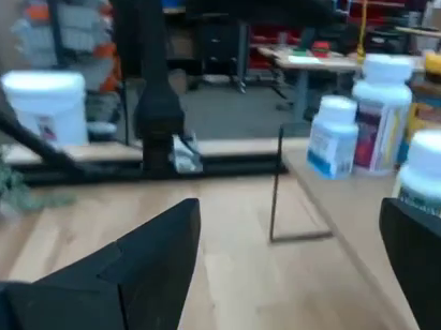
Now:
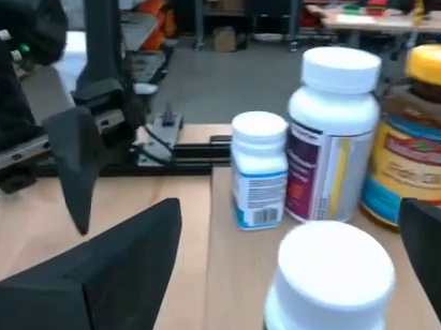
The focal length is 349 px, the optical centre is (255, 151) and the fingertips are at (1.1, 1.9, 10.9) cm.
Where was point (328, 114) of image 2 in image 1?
[386, 94]
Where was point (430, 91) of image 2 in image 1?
out of view
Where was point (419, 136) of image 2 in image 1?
[438, 107]
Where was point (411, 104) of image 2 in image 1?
[431, 87]
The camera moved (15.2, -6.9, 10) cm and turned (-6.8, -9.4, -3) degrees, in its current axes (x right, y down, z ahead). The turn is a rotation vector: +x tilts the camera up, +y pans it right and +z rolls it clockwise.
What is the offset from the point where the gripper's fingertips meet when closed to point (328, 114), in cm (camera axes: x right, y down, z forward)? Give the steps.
Same point in image 1: (386, 94)
Lens distortion: small
Without the rotation = (386, 94) rotated by (6.8, 9.4, 3) degrees = (466, 53)
Disparity in x = 466 - 328 = 138 px
Pixels from centre = 466 - 255 = 211 px
Depth = (focal length * move right - pixels from centre * move ahead) / disparity = (349 * 15.2 - 211 * 10) / 138 = (5304.8 - 2110) / 138 = 3194.8 / 138 = 23.2 cm
Right of the camera = (x - centre x) * depth / focal length = (328 - 255) * 23.2 / 349 = 4.9 cm
Down from the camera = (y - centre y) * depth / focal length = (114 - 151) * 23.2 / 349 = -2.5 cm
From the fingertips = (right, down, depth) - fingertips = (4.9, -2.5, 23.2) - (1.1, 1.9, 10.9) = (3.8, -4.4, 12.3) cm
Is that point where the fingertips would close? no
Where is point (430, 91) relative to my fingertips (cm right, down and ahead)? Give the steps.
Same point in image 1: out of view, so can't triangulate
Estimated depth: about 23.0 cm
Right of the camera = (x - centre x) * depth / focal length = (430 - 255) * 23.0 / 349 = 11.5 cm
Down from the camera = (y - centre y) * depth / focal length = (91 - 151) * 23.0 / 349 = -4.0 cm
From the fingertips = (right, down, depth) - fingertips = (11.5, -4.0, 23.0) - (1.1, 1.9, 10.9) = (10.4, -5.9, 12.1) cm
Is that point where the fingertips would close? no
